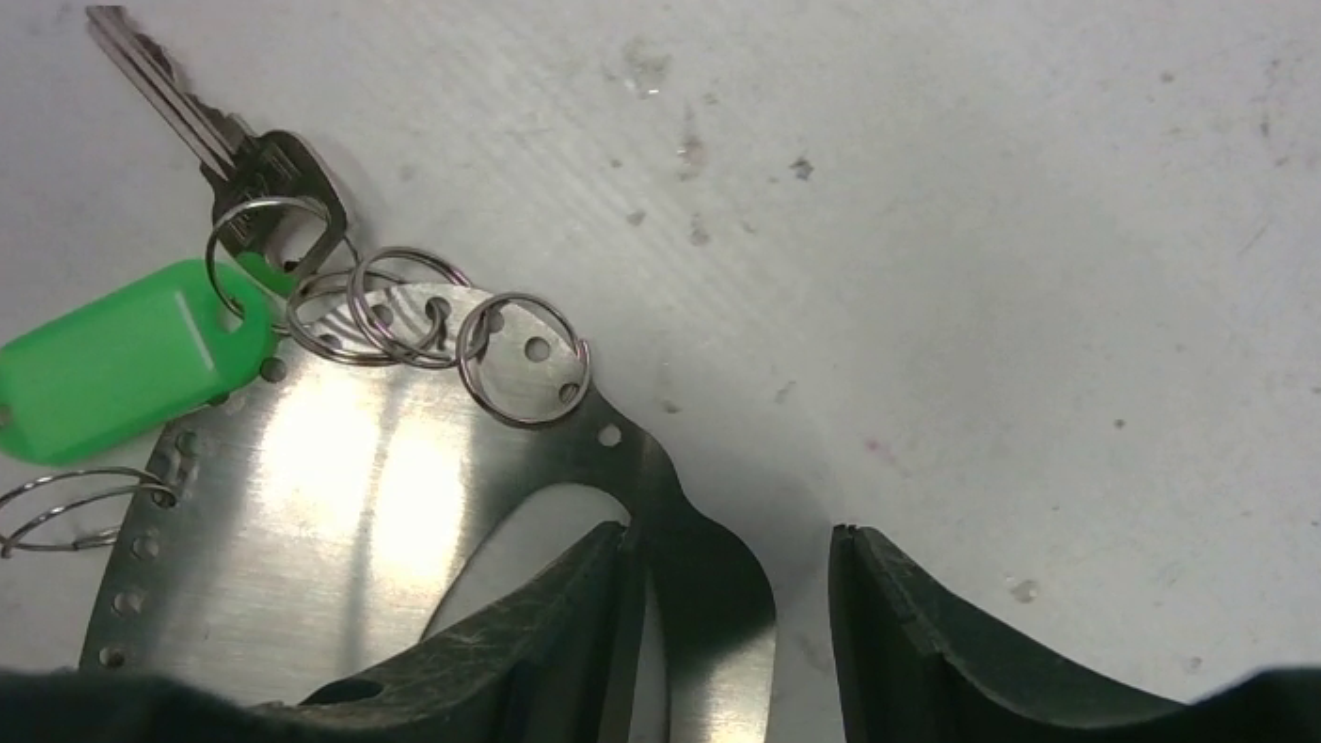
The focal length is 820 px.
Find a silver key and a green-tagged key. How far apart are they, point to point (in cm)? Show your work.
Silver key: pixel (251, 166), depth ~ 13.3 cm
Green-tagged key: pixel (145, 354), depth ~ 12.7 cm
Difference in the image plane ~ 3.4 cm
Depth difference = 13.3 - 12.7 = 0.6 cm
Total distance = sqrt(difference in the image plane**2 + depth difference**2) = sqrt(3.4**2 + 0.6**2) = 3.5 cm
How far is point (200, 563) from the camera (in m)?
0.14
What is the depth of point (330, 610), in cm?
14.2
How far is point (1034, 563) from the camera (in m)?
0.17
